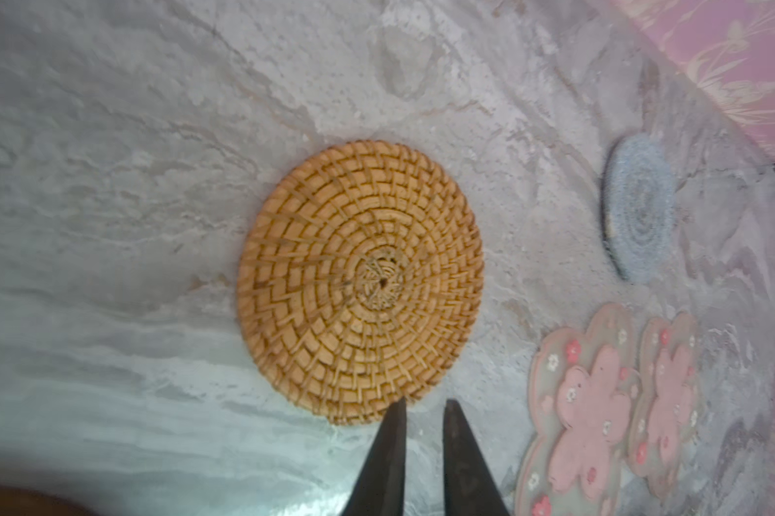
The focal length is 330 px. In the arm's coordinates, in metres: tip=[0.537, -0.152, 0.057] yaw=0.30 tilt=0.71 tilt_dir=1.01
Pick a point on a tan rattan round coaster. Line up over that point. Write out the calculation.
Tan rattan round coaster: pixel (358, 286)
Spot straight below the gripper: (357, 360)
Offset right in the picture ≈ 0.001 m
Offset up in the picture ≈ 0.028 m
Picture right, in the arm's axes = (cos(yaw), sin(yaw)) = (cos(0.30), sin(0.30)) = (0.955, 0.296)
Picture up, in the arm's axes = (-sin(yaw), cos(yaw)) = (-0.296, 0.955)
Move = offset right × picture right + offset up × picture up = 0.001 × (0.955, 0.296) + 0.028 × (-0.296, 0.955) = (-0.007, 0.027) m
Target = tip + move = (0.537, -0.152) + (-0.007, 0.027) = (0.530, -0.125) m
Length of the move = √((-0.007)² + 0.027²) = 0.028 m
Already lined up (within 0.02 m)? 0.028 ≥ 0.02, so no
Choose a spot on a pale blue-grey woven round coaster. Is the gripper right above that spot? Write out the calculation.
Pale blue-grey woven round coaster: pixel (637, 178)
Spot straight below the gripper: (357, 360)
Offset right in the picture ≈ 0.225 m
Offset up in the picture ≈ 0.081 m
Picture right, in the arm's axes = (cos(yaw), sin(yaw)) = (cos(0.30), sin(0.30)) = (0.955, 0.296)
Picture up, in the arm's axes = (-sin(yaw), cos(yaw)) = (-0.296, 0.955)
Move = offset right × picture right + offset up × picture up = 0.225 × (0.955, 0.296) + 0.081 × (-0.296, 0.955) = (0.191, 0.144) m
Target = tip + move = (0.537, -0.152) + (0.191, 0.144) = (0.728, -0.008) m
Length of the move = √(0.191² + 0.144²) = 0.239 m
Lined up (within 0.02 m)? 0.239 ≥ 0.02, so no
